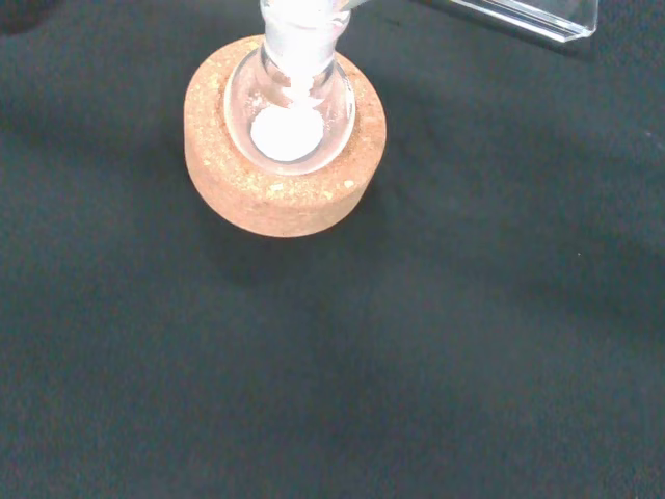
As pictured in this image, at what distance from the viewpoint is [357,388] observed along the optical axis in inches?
9.52

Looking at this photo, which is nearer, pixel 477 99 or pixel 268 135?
pixel 268 135

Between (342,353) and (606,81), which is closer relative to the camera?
(342,353)

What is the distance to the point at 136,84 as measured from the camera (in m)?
0.273

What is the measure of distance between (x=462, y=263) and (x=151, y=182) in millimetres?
134

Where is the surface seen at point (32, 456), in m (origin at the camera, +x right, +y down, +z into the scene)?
(-0.099, 0.068, 0.210)

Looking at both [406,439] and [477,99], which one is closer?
[406,439]

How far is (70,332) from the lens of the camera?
228mm

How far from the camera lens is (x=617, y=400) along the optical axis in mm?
263

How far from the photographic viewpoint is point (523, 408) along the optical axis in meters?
0.253

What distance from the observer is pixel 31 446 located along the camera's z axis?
21.1 cm

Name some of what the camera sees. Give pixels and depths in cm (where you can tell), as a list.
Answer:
- small clear glass round-bottom flask [293, 101]
- little white powder [288, 134]: 23.7 cm

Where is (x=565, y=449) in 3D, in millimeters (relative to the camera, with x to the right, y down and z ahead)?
(90, 78, 250)

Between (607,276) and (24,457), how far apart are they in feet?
0.796

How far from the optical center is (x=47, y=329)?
22.7 cm

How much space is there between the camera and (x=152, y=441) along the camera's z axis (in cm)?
22.0

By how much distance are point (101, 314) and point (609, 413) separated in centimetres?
20.3

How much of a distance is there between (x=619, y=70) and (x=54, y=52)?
0.278 meters
